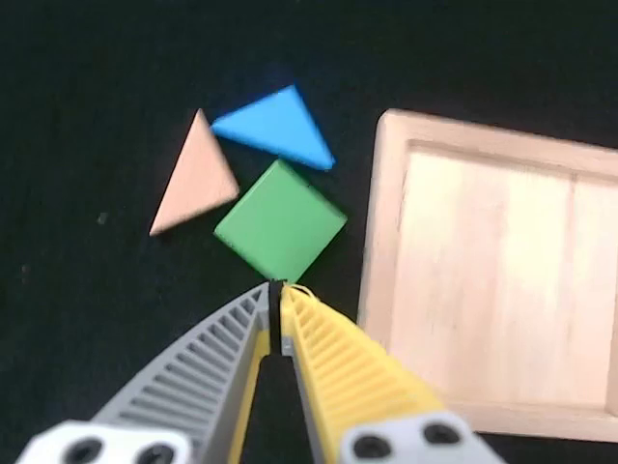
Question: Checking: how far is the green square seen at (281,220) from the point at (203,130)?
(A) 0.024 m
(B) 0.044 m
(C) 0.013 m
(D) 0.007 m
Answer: B

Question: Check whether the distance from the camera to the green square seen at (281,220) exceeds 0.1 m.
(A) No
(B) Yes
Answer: B

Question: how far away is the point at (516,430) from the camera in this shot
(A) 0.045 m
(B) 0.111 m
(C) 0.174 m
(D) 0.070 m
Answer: C

